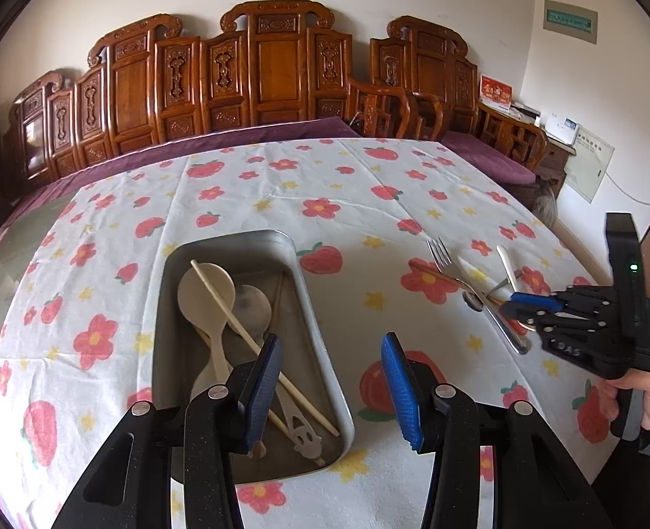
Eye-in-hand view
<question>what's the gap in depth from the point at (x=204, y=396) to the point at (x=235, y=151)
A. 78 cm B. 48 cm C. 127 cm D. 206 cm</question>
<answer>B</answer>
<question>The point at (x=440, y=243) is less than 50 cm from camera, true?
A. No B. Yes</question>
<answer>B</answer>
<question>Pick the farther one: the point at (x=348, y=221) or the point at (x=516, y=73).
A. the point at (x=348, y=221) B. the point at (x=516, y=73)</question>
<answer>B</answer>
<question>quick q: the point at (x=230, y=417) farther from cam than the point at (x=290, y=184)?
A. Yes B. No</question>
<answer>B</answer>
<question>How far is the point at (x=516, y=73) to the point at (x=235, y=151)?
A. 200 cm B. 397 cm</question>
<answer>A</answer>
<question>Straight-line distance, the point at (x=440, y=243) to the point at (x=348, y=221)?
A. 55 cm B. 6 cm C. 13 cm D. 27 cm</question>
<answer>C</answer>
